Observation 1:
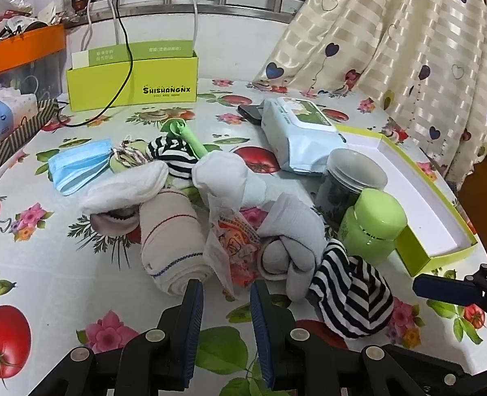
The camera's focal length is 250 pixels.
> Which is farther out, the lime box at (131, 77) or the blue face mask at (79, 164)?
lime box
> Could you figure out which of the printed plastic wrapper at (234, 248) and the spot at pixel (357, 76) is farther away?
spot at pixel (357, 76)
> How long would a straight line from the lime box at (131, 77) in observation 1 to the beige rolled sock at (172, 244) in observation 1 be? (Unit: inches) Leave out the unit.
16.0
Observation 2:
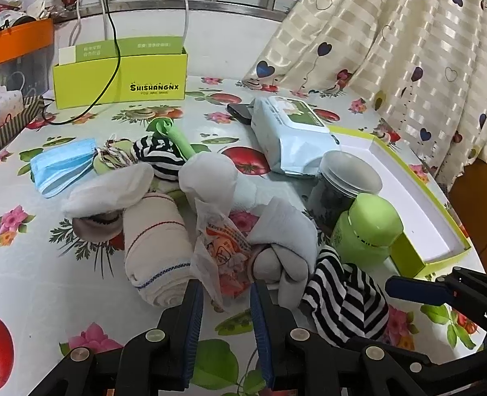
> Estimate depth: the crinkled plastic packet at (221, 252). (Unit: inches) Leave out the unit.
6.5
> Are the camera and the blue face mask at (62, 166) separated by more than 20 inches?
No.
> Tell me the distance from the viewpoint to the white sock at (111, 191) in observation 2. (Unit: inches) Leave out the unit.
6.3
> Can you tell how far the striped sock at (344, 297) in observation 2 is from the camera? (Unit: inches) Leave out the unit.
6.2
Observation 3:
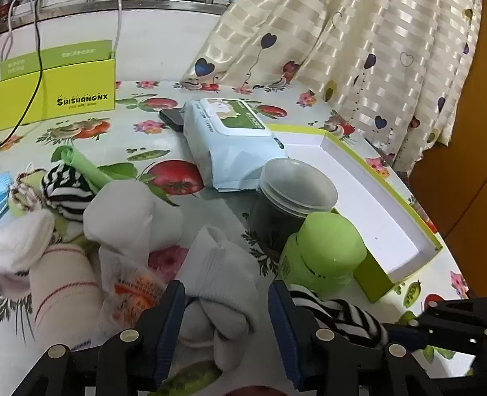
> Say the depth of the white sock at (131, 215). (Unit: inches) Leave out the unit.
5.9
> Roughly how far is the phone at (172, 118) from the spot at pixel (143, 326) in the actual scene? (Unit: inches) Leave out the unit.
13.5
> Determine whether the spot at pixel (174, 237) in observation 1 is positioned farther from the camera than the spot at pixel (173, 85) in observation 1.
No.
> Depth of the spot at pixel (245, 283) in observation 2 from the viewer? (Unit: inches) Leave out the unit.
6.8
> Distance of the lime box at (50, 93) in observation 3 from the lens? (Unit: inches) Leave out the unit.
12.0
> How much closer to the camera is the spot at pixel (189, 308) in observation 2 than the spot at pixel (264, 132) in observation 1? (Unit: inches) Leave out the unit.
11.5
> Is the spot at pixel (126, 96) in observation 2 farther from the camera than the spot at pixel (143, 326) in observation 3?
Yes.
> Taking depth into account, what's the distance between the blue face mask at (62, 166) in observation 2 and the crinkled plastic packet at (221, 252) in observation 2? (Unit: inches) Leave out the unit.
8.0
